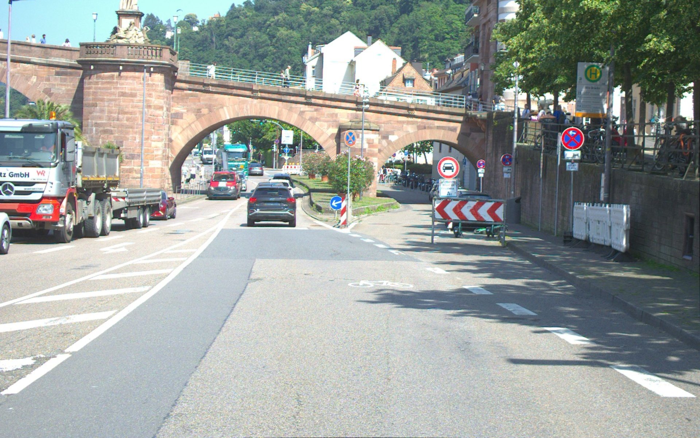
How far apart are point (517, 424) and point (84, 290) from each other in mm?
10130

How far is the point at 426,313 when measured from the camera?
1435 centimetres

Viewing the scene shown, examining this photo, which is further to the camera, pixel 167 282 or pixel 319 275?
pixel 319 275

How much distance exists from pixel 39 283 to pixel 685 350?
9.74m

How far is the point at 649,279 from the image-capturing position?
18078 millimetres

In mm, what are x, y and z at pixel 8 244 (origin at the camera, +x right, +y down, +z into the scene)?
(-7402, 653, 27294)

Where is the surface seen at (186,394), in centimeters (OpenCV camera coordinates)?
(-114, 127, 886)

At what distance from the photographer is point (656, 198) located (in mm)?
24975

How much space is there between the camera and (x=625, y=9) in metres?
24.6

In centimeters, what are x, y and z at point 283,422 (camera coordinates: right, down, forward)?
(-40, 130, 790)

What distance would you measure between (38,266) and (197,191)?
5833 cm

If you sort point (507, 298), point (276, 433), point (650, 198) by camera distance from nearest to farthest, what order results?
point (276, 433) < point (507, 298) < point (650, 198)

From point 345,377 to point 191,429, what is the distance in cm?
230

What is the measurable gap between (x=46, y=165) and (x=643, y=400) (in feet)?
79.0

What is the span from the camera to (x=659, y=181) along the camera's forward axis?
24.6 metres

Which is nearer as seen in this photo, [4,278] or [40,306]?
[40,306]

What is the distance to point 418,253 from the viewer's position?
26.6 metres

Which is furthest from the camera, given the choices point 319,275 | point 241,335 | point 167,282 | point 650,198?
point 650,198

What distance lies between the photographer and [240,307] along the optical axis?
1493 centimetres

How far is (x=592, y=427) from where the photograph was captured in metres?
7.73

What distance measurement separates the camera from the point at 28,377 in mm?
9462

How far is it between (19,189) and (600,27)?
47.5 feet
